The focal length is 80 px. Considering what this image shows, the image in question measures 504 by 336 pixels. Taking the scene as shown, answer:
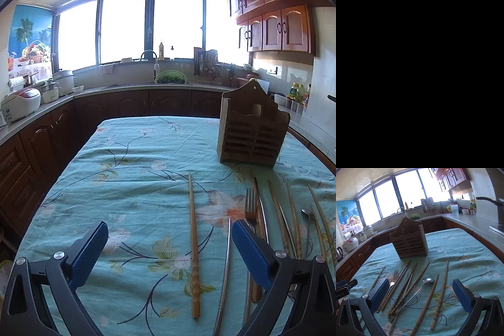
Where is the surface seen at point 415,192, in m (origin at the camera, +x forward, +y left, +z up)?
(1.683, 0.109, 1.573)

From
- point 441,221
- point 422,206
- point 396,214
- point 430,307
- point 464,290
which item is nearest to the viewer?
point 464,290

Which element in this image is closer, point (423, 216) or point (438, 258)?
point (438, 258)

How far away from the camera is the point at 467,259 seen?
0.25 metres

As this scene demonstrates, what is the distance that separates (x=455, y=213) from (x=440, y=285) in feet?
3.99

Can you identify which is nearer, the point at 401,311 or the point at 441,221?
the point at 401,311

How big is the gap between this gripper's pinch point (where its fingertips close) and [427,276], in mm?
121

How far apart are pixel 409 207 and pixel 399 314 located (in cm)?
217.8

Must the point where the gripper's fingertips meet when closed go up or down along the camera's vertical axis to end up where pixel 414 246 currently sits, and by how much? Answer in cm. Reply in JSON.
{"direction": "up", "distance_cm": 6.9}

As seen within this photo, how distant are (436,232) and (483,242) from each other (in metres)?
0.34

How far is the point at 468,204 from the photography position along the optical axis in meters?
1.08

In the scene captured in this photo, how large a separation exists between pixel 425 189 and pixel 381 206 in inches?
50.82

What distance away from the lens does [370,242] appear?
136.1 centimetres

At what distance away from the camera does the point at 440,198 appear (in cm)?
174.5

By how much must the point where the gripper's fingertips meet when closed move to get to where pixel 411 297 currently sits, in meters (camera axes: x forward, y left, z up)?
(0.054, 0.023, -0.074)

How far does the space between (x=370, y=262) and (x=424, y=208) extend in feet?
5.27

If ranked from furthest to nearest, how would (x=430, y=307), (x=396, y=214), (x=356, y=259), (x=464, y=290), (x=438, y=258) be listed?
(x=396, y=214) → (x=356, y=259) → (x=438, y=258) → (x=430, y=307) → (x=464, y=290)

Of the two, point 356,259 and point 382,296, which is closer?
point 382,296

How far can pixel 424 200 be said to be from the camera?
1.53 m

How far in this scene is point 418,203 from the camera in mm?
1814

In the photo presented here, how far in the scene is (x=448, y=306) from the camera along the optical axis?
138mm

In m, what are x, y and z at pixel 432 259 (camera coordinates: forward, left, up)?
(0.310, -0.050, -0.030)

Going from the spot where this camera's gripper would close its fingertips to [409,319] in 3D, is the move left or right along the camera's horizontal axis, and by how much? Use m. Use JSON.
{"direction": "left", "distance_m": 0.025}

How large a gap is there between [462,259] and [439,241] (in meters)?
0.20

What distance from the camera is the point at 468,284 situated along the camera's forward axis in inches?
6.48

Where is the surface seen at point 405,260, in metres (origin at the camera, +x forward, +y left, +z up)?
(0.362, 0.065, -0.039)

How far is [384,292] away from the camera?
0.276 feet
